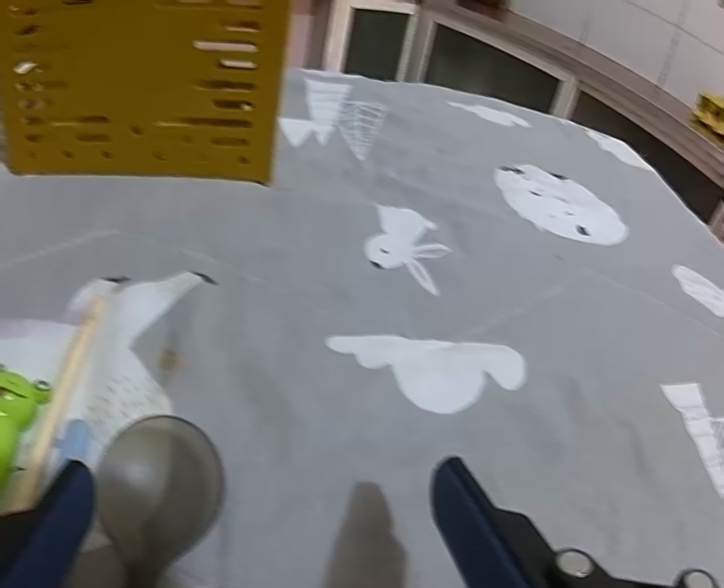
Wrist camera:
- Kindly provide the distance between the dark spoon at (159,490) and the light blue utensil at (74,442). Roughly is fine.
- About 4 cm.
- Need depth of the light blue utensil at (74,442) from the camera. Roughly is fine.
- About 12 cm.
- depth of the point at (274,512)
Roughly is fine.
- About 13 cm.
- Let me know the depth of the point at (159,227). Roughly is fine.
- About 21 cm.
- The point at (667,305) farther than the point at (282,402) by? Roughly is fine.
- About 12 cm.
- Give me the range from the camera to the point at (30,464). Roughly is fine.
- About 11 cm.
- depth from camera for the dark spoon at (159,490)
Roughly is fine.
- About 11 cm.
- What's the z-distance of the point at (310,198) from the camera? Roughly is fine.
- About 25 cm.
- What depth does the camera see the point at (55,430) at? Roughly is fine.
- About 13 cm.
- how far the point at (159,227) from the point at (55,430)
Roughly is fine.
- About 11 cm.
